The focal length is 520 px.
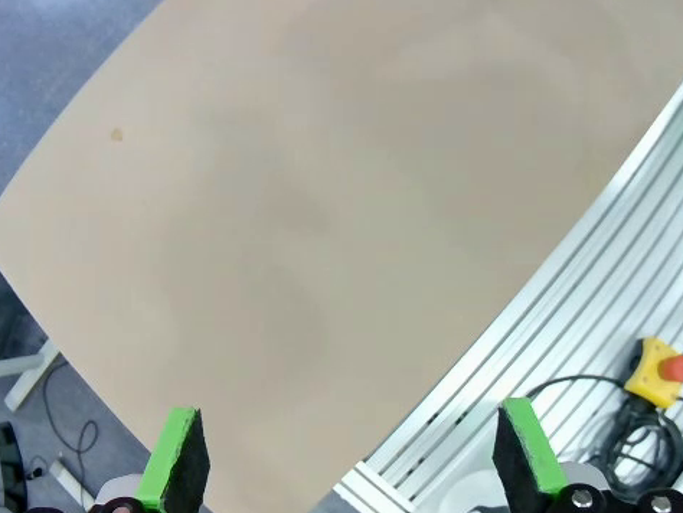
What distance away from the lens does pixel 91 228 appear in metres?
0.62

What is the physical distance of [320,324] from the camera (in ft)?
1.91

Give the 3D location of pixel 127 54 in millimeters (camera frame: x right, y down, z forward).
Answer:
(-291, -277, 637)

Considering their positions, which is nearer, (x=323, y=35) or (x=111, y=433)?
(x=323, y=35)

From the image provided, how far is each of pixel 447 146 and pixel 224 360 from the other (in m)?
0.36

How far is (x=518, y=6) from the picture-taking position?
0.59 meters

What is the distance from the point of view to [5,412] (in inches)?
61.76

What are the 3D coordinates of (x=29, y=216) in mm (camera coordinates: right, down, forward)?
(-430, -57, 633)

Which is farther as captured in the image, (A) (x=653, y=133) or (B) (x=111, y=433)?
(B) (x=111, y=433)

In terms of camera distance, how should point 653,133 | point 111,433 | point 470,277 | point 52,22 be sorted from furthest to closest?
point 52,22, point 111,433, point 653,133, point 470,277

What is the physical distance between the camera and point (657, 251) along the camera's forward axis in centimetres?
68.2

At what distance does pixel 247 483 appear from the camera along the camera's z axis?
57.5 cm

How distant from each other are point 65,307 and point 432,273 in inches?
18.32

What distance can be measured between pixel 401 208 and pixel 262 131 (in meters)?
0.19

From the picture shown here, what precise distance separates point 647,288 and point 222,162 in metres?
0.62

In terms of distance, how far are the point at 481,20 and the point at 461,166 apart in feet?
0.64

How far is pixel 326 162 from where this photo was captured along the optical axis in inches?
23.49

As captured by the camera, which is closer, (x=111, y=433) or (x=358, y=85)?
(x=358, y=85)

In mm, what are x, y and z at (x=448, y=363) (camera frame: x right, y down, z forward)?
(119, 119, 565)

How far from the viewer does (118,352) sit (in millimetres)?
604

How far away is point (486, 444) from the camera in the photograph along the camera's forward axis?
2.253ft

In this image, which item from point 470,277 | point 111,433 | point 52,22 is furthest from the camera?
point 52,22

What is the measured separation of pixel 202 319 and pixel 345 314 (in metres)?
0.17
